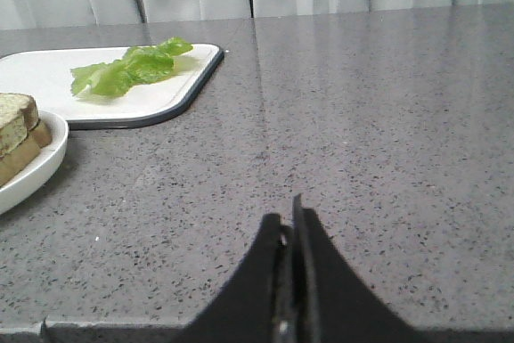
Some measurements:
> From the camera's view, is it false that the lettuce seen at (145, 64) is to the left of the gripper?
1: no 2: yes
1
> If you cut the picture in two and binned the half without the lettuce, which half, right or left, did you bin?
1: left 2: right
2
